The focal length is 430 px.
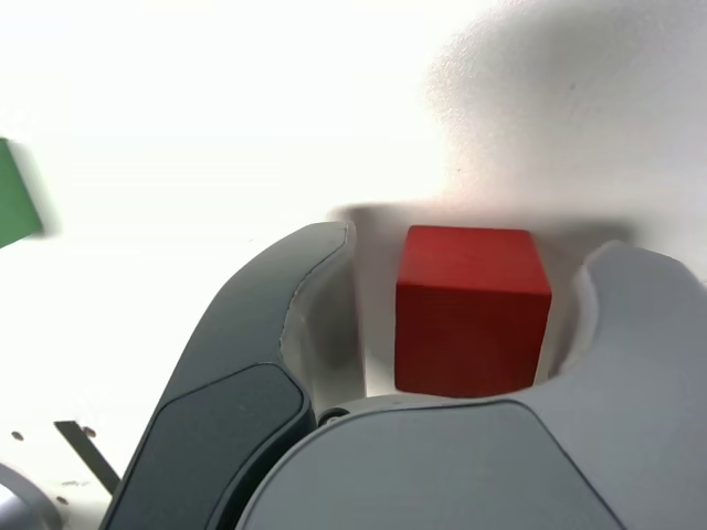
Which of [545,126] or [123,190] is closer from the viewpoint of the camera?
[545,126]

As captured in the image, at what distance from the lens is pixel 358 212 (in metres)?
0.153

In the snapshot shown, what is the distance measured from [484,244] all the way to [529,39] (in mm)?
59

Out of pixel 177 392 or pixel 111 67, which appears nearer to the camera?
pixel 177 392

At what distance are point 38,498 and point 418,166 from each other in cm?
35.9

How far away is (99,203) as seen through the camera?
0.578ft

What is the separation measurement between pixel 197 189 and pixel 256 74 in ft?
0.163

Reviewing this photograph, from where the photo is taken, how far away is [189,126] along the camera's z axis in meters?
0.152

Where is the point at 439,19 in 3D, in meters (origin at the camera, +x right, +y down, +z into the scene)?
(0.025, -0.069, 0.120)

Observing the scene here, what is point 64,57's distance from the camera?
0.149m

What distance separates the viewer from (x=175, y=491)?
0.059m

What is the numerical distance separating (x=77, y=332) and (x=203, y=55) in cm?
15.8

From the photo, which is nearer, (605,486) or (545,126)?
(605,486)

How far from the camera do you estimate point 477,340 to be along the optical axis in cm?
11.6

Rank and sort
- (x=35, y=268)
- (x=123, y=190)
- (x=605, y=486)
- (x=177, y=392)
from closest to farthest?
1. (x=605, y=486)
2. (x=177, y=392)
3. (x=123, y=190)
4. (x=35, y=268)

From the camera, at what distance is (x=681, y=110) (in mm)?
118

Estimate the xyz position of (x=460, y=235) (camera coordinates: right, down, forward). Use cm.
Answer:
(3.6, -1.0, 14.1)

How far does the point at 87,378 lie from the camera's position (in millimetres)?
234

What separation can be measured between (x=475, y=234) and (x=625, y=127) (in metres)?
0.052

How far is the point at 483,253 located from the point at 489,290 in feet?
0.066

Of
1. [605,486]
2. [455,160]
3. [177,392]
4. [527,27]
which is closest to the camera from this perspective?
[605,486]

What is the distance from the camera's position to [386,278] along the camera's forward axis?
6.45 inches

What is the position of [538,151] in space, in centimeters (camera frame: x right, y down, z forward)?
(5.7, -3.5, 13.1)
